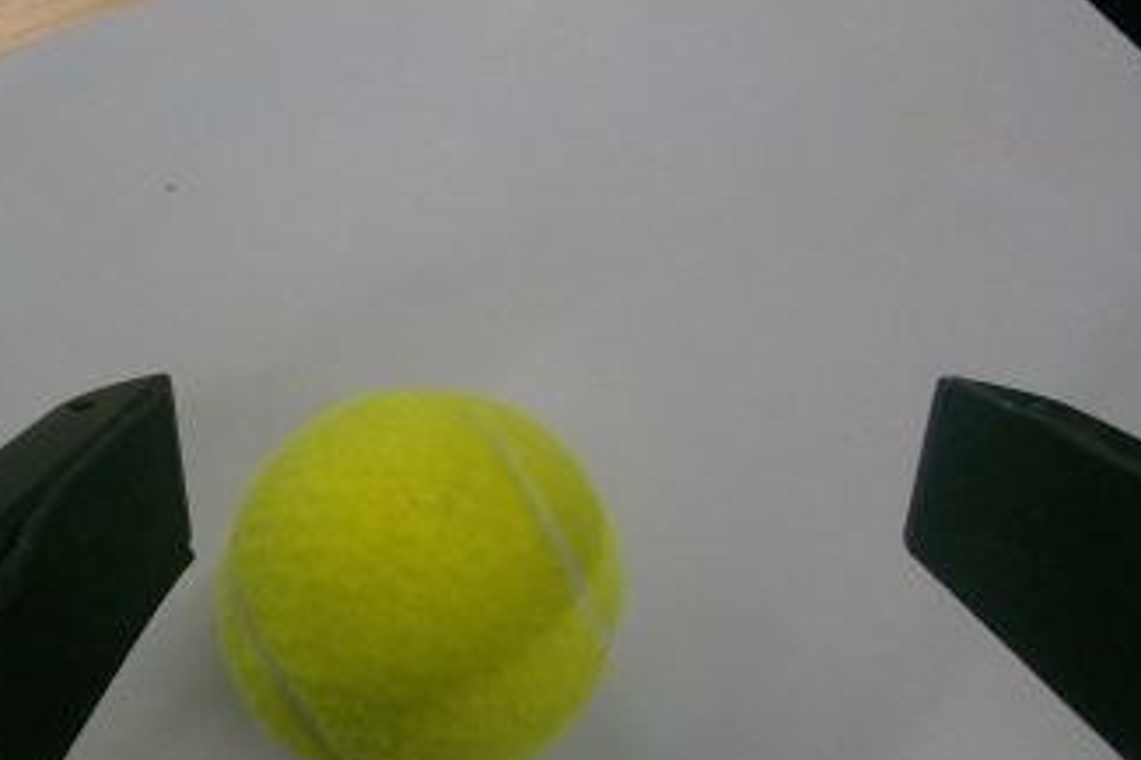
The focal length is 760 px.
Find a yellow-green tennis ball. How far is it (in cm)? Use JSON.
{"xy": [421, 572], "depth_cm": 10.3}
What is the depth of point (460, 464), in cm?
11.0
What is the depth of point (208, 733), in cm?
14.6
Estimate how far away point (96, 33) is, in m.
0.193
